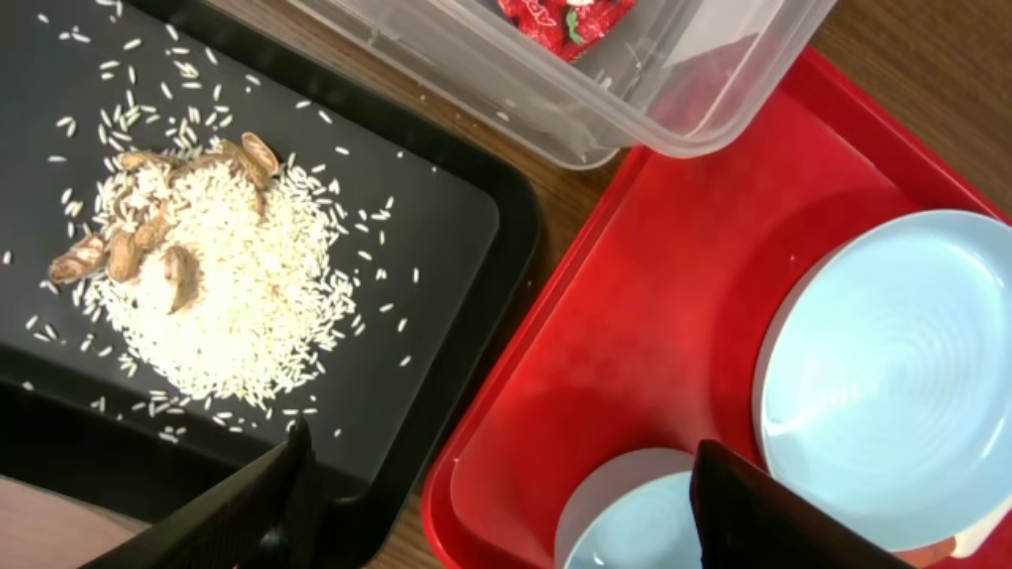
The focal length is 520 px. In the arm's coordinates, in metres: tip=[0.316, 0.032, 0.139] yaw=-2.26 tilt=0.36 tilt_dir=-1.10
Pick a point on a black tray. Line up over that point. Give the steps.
Black tray: at (79, 452)
Spot straight below the gripper: (458, 321)
Error right in the picture ≈ -0.155 m
Error up in the picture ≈ -0.049 m
Picture right, in the arm's axes = (cos(yaw), sin(yaw)) = (cos(-2.26), sin(-2.26)) = (-0.636, -0.772)
Picture up, in the arm's axes = (-sin(yaw), cos(yaw)) = (0.772, -0.636)
Move = error right · picture right + error up · picture up = -0.155 · (-0.636, -0.772) + (-0.049) · (0.772, -0.636) = (0.061, 0.151) m
Goal = tip + move = (0.316, 0.032) + (0.061, 0.151) = (0.377, 0.183) m
Length of the move = √(0.061² + 0.151²) = 0.163 m
Lined up already (within 0.02 m)? 0.163 ≥ 0.02, so no
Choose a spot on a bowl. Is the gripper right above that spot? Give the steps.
Bowl: at (883, 394)
Spot straight below the gripper: (458, 321)
Error right in the picture ≈ 0.236 m
Error up in the picture ≈ -0.048 m
Picture right, in the arm's axes = (cos(yaw), sin(yaw)) = (cos(-2.26), sin(-2.26)) = (-0.636, -0.772)
Picture up, in the arm's axes = (-sin(yaw), cos(yaw)) = (0.772, -0.636)
Move = error right · picture right + error up · picture up = 0.236 · (-0.636, -0.772) + (-0.048) · (0.772, -0.636) = (-0.187, -0.152) m
Goal = tip + move = (0.316, 0.032) + (-0.187, -0.152) = (0.129, -0.120) m
Length of the move = √((-0.187)² + (-0.152)²) = 0.241 m
Lined up (within 0.02 m)? 0.241 ≥ 0.02, so no
